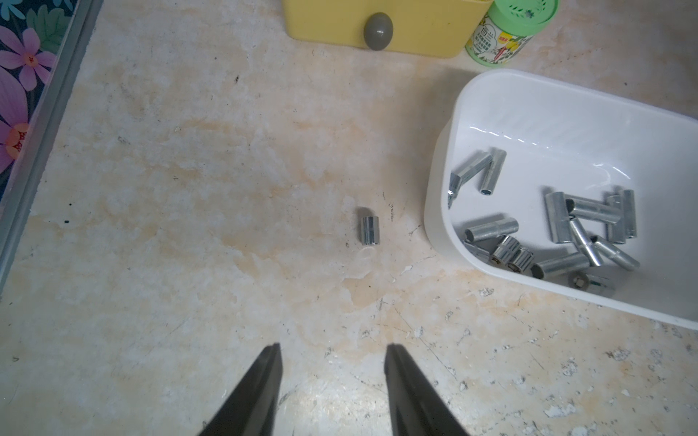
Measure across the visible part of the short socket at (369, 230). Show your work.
Real size: about 2.7 cm
Opposite edges: (368, 215), (370, 245)
Apparent size = sqrt((370 - 368)^2 + (245 - 215)^2) = 30 px
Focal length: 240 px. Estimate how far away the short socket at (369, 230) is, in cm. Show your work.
Depth = focal length * real size / apparent size = 240 * 2.7 / 30 = 21.6 cm
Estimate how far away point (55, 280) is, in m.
0.223
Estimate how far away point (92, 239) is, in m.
0.230
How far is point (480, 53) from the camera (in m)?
0.271
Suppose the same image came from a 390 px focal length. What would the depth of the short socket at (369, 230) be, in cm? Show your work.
Depth = focal length * real size / apparent size = 390 * 2.7 / 30 = 35.1 cm
